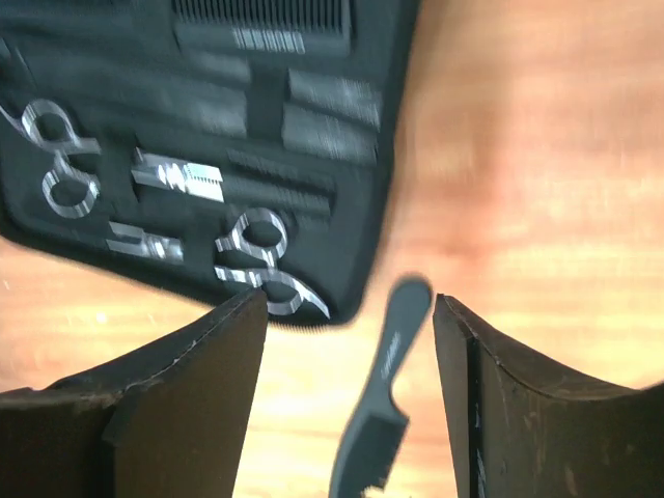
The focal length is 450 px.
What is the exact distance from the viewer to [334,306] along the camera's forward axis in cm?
22.8

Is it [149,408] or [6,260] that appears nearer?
[149,408]

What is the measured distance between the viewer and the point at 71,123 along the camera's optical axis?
0.23 metres

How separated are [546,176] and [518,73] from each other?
0.04 m

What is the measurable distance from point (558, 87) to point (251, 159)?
0.447ft

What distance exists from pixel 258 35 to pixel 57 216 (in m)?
0.16

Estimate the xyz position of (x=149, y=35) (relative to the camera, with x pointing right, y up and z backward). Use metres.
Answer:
(-0.078, 0.092, -0.197)

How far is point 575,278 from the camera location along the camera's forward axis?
0.655 ft

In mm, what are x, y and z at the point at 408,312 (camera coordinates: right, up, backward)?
(40, -34, -232)

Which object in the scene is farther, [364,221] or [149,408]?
[364,221]

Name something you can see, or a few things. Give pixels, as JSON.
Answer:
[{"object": "black comb", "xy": [264, 16]}]

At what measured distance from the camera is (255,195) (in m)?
0.22

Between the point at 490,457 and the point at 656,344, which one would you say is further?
the point at 656,344

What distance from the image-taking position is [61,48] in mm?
214

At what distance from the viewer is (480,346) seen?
9.2cm

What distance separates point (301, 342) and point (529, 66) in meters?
0.18

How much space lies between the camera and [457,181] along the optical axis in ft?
0.65

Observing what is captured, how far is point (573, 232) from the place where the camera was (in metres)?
0.19
